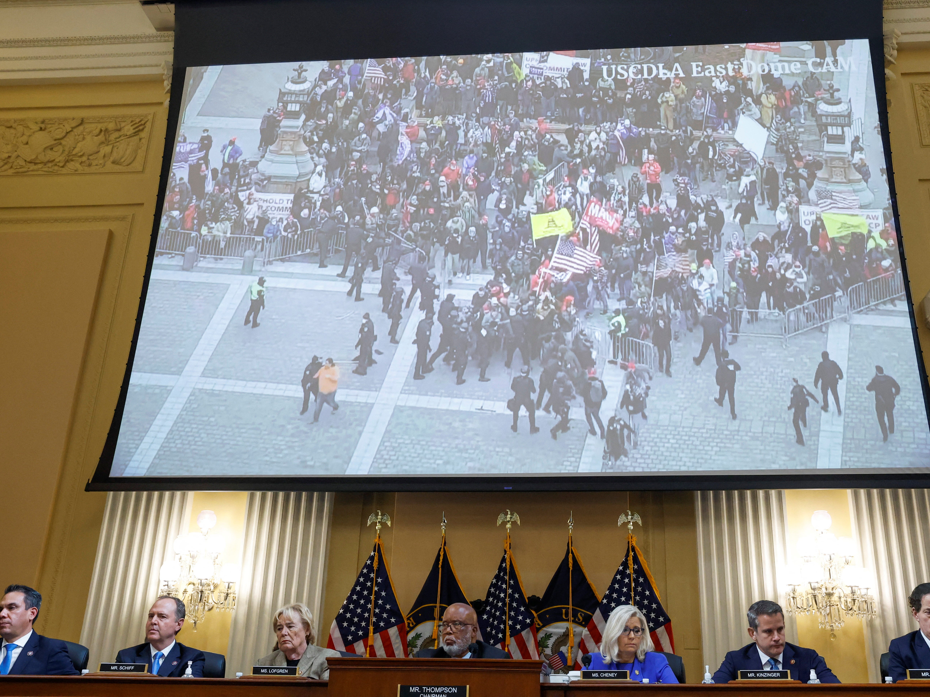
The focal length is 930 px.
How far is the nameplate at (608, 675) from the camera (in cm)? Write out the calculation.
Opposite edges: (580, 675), (629, 675)
Actual span ≈ 20.5 cm
Span in pixels = 629 − 580 = 49 px
Distance = focal length × actual span ÷ span in pixels = 930 × 20.5 ÷ 49 = 389.1 cm
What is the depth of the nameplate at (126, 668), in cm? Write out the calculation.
Opposite edges: (99, 667), (148, 668)
Actual span ≈ 22.2 cm
Span in pixels = √((148 − 99)² + (668 − 667)²) = 49 px
Distance = focal length × actual span ÷ span in pixels = 930 × 22.2 ÷ 49 = 421.3 cm
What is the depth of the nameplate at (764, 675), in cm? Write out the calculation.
Opposite edges: (737, 675), (790, 675)
Actual span ≈ 21.9 cm
Span in pixels = 790 − 737 = 53 px
Distance = focal length × actual span ÷ span in pixels = 930 × 21.9 ÷ 53 = 384.3 cm
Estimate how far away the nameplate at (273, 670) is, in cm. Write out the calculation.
Opposite edges: (252, 670), (299, 670)
Actual span ≈ 21.4 cm
Span in pixels = 299 − 252 = 47 px
Distance = focal length × actual span ÷ span in pixels = 930 × 21.4 ÷ 47 = 423.4 cm
